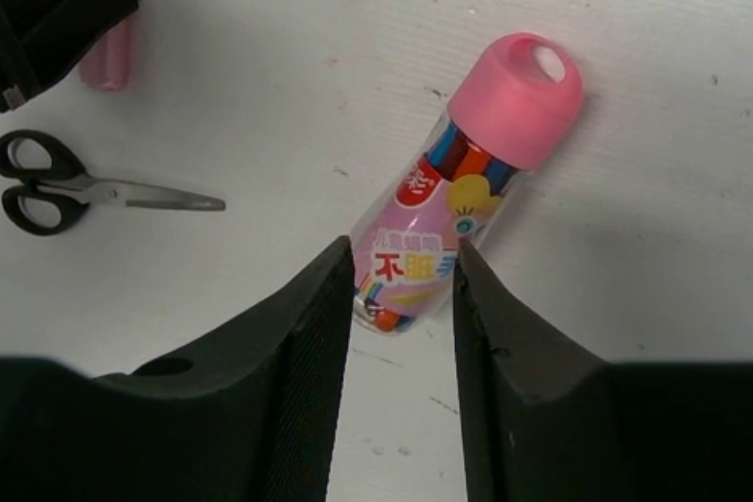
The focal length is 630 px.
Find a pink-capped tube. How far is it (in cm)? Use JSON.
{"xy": [516, 105], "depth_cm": 22.1}
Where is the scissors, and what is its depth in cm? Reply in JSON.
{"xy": [62, 183], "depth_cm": 36.2}
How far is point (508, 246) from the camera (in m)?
0.279
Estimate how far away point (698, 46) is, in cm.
23.1
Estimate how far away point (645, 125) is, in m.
0.245
